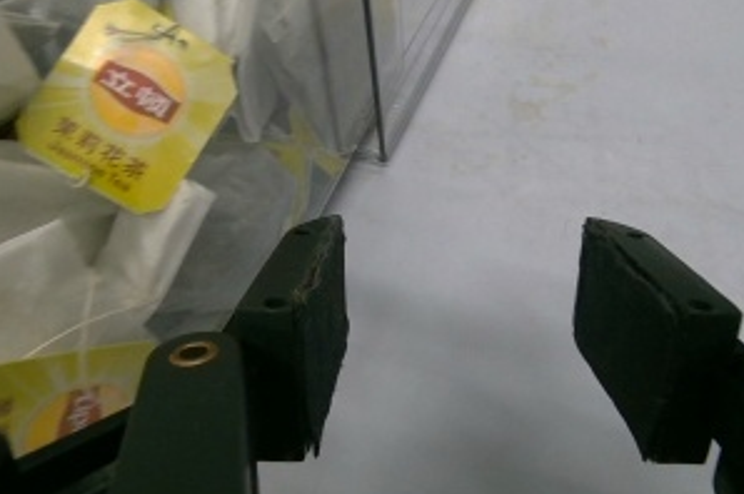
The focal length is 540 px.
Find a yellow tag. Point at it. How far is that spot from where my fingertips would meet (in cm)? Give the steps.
Where the fingertips would meet: at (461, 273), depth ≈ 11.2 cm
Yellow tag: at (121, 121), depth ≈ 9.5 cm
Ahead = object depth − fingertip depth = 9.5 − 11.2 = -1.7 cm
Right of the fingertips ≈ -6.1 cm
Down from the fingertips ≈ -2.8 cm
Straight-line distance = √(ahead² + right² + down²) = √((-1.7)² + (-6.1)² + (-2.8)²) = 6.9 cm
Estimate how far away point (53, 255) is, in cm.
8.4
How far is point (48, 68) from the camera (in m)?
0.09
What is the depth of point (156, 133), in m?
0.10
